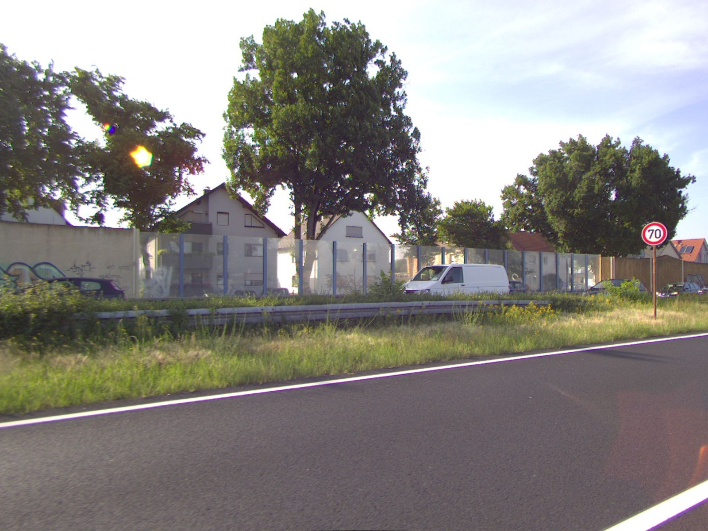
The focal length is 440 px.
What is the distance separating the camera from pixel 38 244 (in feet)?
55.3

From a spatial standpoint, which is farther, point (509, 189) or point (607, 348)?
point (509, 189)

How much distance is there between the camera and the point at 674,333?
33.9ft

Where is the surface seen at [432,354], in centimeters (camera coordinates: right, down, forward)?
(134, 144, 731)

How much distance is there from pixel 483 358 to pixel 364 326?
287cm

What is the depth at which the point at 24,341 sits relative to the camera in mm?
6272

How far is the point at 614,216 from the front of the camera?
127 feet

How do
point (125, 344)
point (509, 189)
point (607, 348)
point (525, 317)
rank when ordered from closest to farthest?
point (125, 344) → point (607, 348) → point (525, 317) → point (509, 189)

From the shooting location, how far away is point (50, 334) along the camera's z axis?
6688 millimetres

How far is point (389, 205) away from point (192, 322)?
2500 cm

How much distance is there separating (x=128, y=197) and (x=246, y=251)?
2342 centimetres

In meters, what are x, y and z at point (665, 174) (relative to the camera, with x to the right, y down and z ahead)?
(26.22, -7.40, 36.16)

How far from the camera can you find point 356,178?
27690mm

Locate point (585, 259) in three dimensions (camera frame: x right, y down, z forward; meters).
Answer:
(22.80, -0.57, 42.47)

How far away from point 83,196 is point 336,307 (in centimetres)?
2219

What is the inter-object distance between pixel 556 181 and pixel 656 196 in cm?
888

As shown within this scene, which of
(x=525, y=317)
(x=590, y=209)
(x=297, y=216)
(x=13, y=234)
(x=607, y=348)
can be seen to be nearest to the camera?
(x=607, y=348)

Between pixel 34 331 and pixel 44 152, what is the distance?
60.1ft

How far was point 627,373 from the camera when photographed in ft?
20.7

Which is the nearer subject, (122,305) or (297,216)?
(122,305)

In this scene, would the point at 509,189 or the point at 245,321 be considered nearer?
the point at 245,321

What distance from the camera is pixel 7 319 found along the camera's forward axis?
21.5 feet

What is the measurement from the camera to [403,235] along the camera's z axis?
3581 cm
